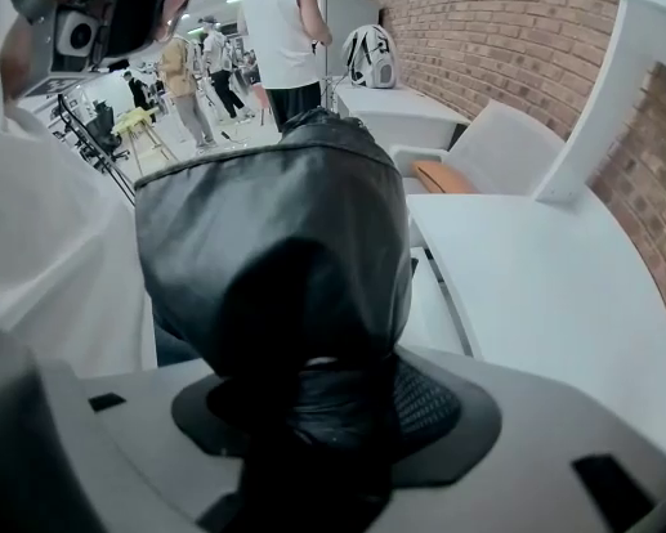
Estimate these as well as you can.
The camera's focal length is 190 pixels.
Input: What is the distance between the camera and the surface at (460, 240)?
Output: 248 millimetres
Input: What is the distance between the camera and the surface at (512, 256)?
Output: 230 millimetres
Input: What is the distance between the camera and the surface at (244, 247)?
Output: 60 millimetres
